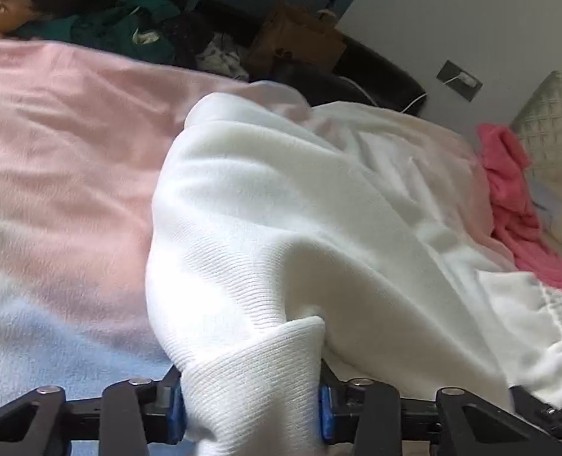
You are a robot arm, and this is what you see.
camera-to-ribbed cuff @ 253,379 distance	10.0cm
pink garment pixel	512,188
